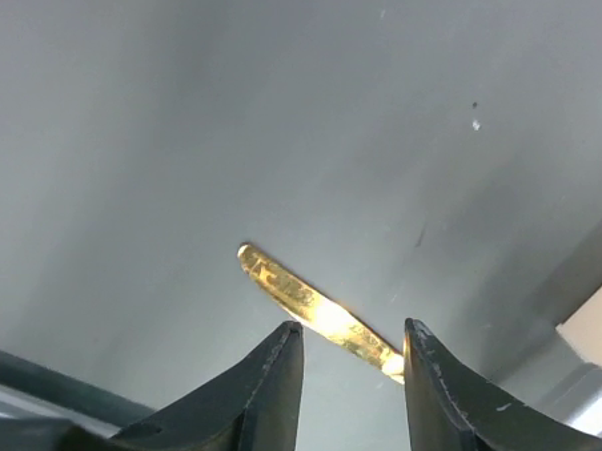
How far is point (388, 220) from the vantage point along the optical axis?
0.867 feet

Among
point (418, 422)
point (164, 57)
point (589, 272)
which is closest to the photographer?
point (418, 422)

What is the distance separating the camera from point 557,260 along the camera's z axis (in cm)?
28.2

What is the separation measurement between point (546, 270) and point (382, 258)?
0.320 ft

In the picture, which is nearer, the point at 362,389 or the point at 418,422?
the point at 418,422

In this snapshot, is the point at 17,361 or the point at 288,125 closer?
the point at 288,125

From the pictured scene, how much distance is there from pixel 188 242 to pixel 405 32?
0.460 ft

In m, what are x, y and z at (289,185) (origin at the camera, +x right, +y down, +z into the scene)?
(-0.005, -0.019, 0.253)

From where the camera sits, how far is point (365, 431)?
31.9 centimetres

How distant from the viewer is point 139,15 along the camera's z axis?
0.22m

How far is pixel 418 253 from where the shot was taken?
0.27 meters

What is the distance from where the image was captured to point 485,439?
6.1 centimetres

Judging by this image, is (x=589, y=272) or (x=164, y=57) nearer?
(x=164, y=57)

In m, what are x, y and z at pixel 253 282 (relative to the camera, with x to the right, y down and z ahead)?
(-0.024, 0.030, 0.271)

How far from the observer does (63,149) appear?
0.24 meters

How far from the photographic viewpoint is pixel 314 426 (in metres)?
0.31

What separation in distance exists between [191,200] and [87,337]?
0.10 metres

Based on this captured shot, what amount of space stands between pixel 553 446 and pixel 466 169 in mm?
233

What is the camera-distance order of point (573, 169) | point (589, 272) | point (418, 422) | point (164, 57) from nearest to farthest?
point (418, 422) → point (164, 57) → point (573, 169) → point (589, 272)

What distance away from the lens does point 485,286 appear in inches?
11.21

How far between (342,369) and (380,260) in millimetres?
73

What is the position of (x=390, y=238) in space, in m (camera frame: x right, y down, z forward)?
(0.047, 0.007, 0.268)

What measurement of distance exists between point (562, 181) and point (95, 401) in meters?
0.28
